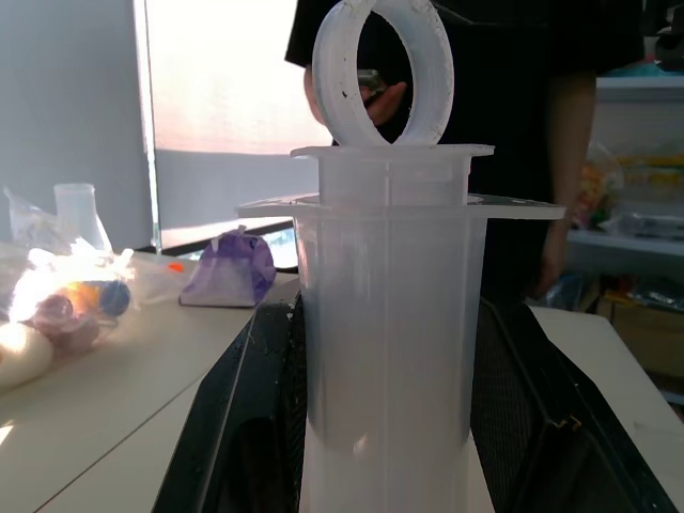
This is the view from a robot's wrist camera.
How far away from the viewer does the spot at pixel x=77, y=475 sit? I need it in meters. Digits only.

0.270

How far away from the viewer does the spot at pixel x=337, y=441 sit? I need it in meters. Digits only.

0.086

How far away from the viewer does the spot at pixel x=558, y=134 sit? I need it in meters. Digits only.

0.842

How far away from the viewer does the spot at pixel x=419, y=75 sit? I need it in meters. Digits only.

0.078

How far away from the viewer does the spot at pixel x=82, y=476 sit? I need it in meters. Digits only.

0.269

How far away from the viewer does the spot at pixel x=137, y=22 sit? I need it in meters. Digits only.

0.983

